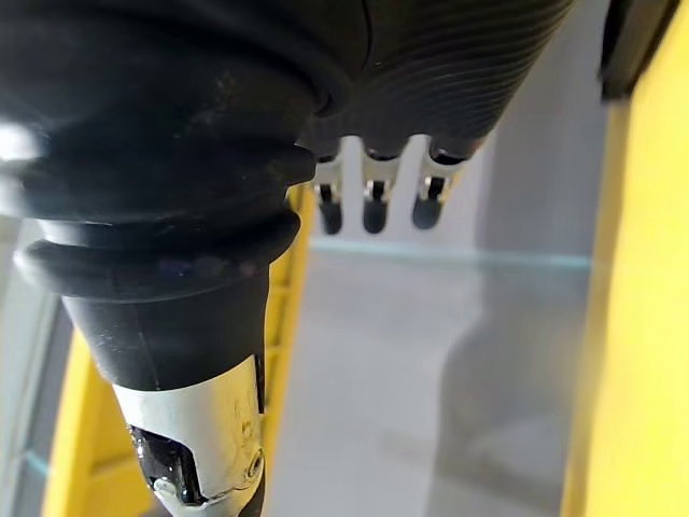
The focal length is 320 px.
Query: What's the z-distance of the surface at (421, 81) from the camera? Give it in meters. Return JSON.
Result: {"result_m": 0.073}
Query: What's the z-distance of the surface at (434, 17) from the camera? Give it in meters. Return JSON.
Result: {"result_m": 0.059}
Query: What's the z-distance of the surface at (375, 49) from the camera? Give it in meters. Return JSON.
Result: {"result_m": 0.064}
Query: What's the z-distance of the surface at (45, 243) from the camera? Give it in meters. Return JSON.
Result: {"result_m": 0.061}
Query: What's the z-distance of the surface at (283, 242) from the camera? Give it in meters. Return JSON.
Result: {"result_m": 0.071}
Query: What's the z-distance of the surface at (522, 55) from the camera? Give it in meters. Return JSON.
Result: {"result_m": 0.067}
